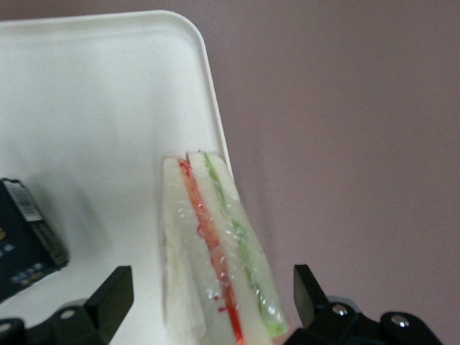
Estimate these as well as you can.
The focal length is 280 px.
- Up/down (gripper camera) from the gripper's centerline to the tray at [108, 93]: Up.
- L/R of the black box at [32, 253] w.r.t. gripper: Left.
- L/R of the tray at [108, 93] w.r.t. gripper: Left.
- tool tip to the tray at [108, 93] along axis: 3.3 inches.
